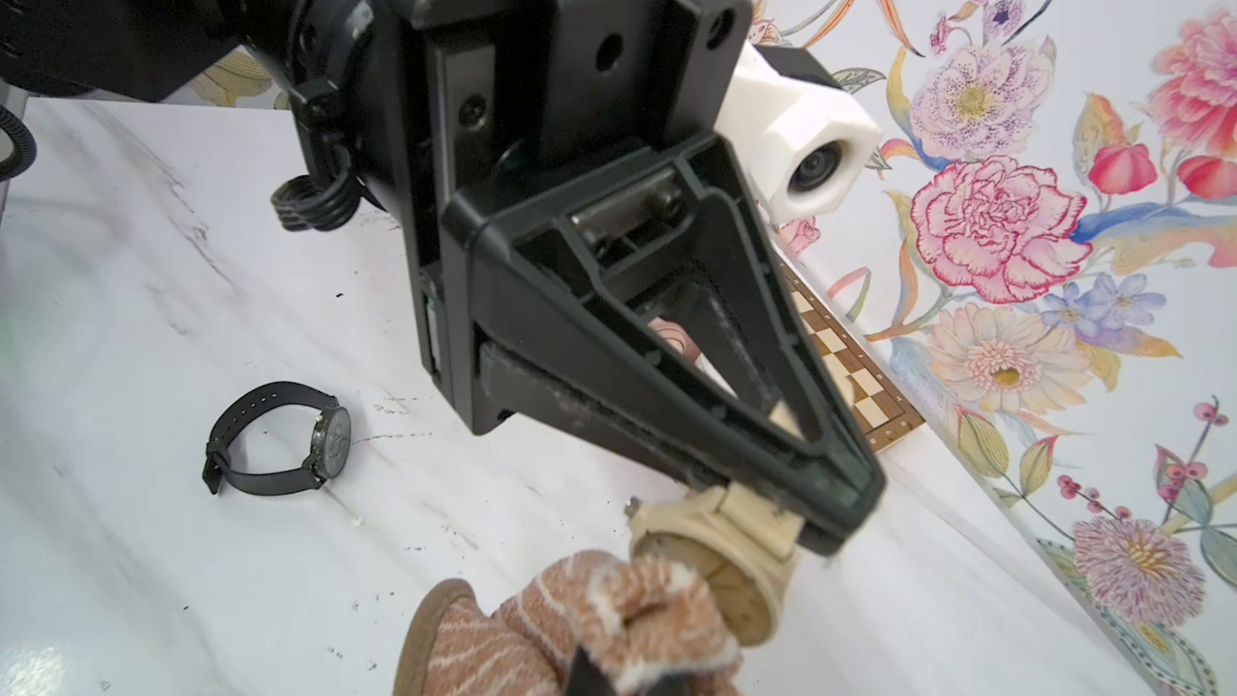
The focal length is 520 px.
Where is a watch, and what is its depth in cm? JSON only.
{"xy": [325, 458], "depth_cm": 30.0}
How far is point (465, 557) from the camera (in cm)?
31.5
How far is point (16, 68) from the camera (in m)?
0.108
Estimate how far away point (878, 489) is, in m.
0.097
